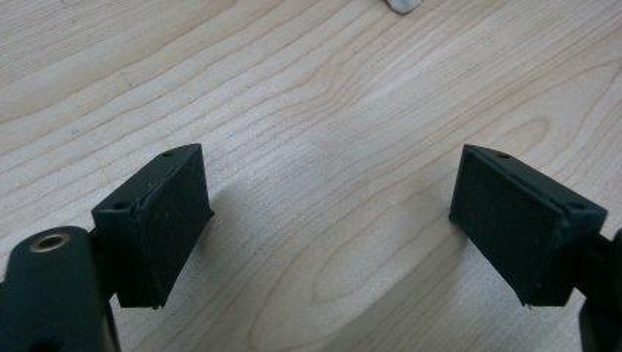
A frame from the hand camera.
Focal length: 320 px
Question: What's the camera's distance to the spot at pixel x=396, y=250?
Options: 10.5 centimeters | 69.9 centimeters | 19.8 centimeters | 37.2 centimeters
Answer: 10.5 centimeters

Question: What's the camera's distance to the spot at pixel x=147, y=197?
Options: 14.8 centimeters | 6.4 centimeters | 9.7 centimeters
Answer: 6.4 centimeters

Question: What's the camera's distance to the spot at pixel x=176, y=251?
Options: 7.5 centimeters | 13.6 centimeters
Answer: 7.5 centimeters

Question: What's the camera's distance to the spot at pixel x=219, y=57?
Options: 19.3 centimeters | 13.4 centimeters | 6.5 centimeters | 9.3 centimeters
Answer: 13.4 centimeters

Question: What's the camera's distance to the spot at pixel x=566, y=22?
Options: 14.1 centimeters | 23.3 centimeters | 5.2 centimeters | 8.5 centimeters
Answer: 14.1 centimeters

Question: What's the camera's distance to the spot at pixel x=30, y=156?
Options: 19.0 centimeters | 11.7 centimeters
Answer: 11.7 centimeters

